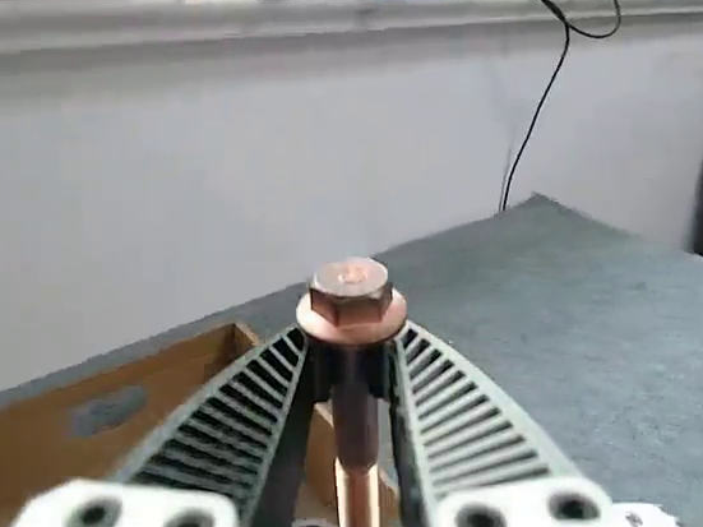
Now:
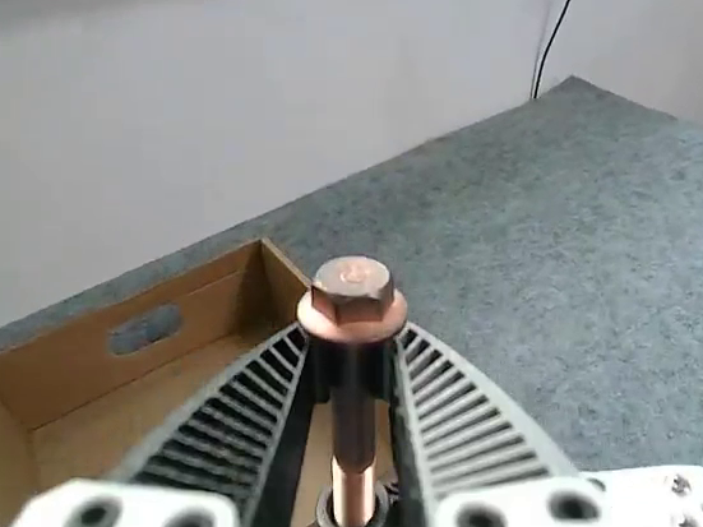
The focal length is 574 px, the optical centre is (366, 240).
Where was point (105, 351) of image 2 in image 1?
[62, 431]
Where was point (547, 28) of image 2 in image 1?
[514, 148]
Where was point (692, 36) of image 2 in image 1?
[645, 165]
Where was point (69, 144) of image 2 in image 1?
[53, 225]
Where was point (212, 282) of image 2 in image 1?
[181, 364]
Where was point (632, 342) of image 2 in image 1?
[599, 441]
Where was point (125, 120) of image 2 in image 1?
[111, 205]
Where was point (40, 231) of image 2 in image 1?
[10, 309]
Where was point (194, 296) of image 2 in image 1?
[161, 378]
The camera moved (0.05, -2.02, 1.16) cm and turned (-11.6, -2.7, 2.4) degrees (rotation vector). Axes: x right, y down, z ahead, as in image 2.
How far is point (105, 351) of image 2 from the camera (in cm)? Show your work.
In image 1: (62, 431)
Lens distortion: small
Corrected for the turn = (62, 431) rotated by (11.6, 2.7, -2.4) degrees = (114, 317)
Disparity in y = 317 - 351 = -34 px
Pixels from centre = 317 - 240 = 77 px
Depth = (focal length × move down - pixels from centre × move ahead) / disparity = (574 × (-2.02) - 77 × 1.16) / (-34) = (-1159.48 - 89.32) / (-34) = -1248.8 / (-34) = 36.7 cm
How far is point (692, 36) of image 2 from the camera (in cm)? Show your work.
In image 1: (645, 165)
Lens distortion: small
Corrected for the turn = (645, 165) rotated by (11.6, 2.7, -2.4) degrees = (689, 25)
Disparity in y = 25 - 36 = -11 px
Pixels from centre = 25 - 240 = -215 px
Depth = (focal length × move down - pixels from centre × move ahead) / disparity = (574 × (-2.02) - (-215) × 1.16) / (-11) = (-1159.48 - (-249.4)) / (-11) = -910.08 / (-11) = 82.7 cm
